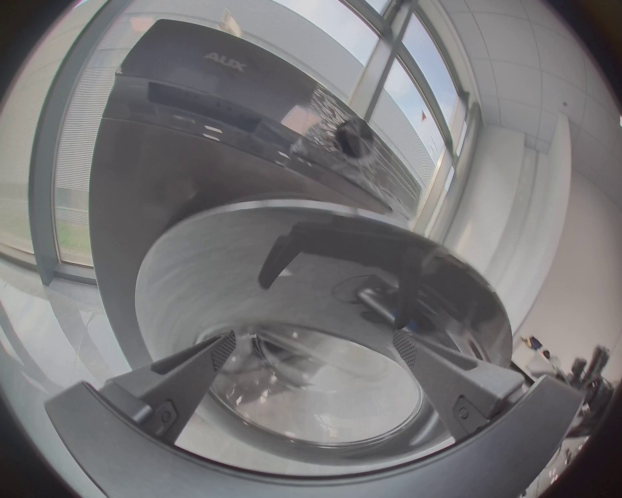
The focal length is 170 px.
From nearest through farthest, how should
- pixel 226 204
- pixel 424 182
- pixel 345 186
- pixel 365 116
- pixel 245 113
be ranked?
pixel 245 113
pixel 226 204
pixel 345 186
pixel 365 116
pixel 424 182

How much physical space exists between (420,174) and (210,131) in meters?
1.840

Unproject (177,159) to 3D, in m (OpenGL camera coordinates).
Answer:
(-0.128, 0.085, -0.123)

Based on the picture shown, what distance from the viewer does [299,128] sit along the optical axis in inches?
6.38

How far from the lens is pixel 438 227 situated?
69.09 inches

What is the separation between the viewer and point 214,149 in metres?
0.137

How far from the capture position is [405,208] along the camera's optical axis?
344mm

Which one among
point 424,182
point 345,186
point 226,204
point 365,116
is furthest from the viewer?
point 424,182

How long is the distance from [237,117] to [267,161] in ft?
0.183

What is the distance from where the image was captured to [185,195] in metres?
0.143

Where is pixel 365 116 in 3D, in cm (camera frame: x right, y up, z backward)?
(29.4, 70.9, -73.5)

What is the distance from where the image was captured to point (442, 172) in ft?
5.192

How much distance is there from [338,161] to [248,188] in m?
0.120

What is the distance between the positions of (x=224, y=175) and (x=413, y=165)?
163.7 cm

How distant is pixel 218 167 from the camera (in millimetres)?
148

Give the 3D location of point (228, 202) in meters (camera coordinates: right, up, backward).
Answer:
(-0.091, 0.050, -0.172)

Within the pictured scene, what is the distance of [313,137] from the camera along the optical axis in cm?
17.4

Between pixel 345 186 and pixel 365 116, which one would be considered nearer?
pixel 345 186

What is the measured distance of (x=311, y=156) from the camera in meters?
0.188

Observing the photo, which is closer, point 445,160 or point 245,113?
point 245,113

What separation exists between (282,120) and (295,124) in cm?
1.6

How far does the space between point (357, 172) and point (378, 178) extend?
54 mm

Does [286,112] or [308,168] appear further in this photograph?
[308,168]
